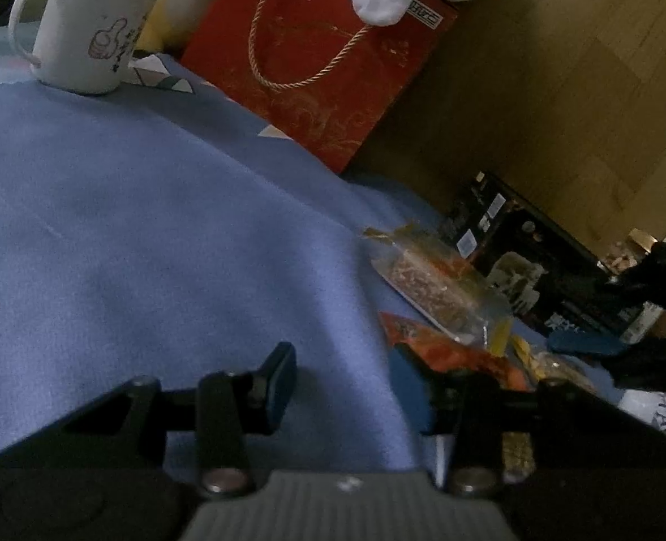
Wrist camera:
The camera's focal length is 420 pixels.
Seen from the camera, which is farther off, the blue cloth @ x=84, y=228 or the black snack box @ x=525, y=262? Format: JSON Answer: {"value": "black snack box"}
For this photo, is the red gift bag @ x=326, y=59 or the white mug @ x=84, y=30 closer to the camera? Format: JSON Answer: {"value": "white mug"}
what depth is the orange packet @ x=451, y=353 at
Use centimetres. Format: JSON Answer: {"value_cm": 20.8}
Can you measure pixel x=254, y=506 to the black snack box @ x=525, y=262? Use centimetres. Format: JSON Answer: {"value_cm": 32.0}
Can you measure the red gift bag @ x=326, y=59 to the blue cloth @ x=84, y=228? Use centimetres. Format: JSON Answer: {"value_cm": 26.4}
